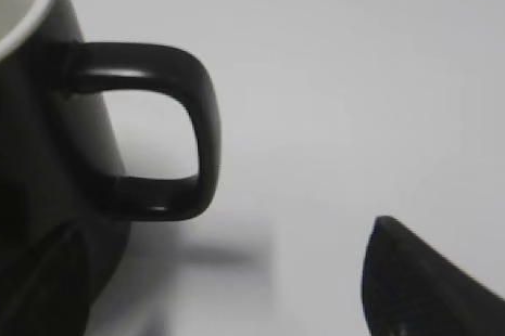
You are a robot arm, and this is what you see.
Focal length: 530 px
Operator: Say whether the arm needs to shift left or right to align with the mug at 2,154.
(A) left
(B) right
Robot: A
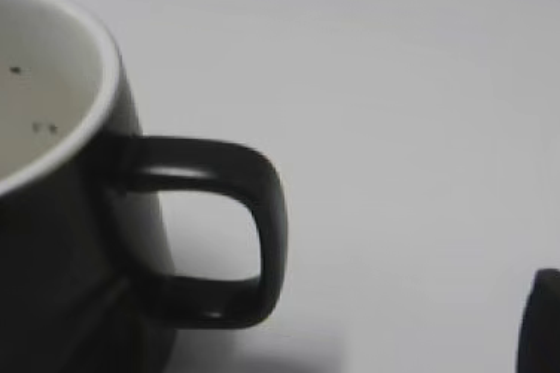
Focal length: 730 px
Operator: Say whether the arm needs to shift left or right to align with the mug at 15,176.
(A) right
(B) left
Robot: B
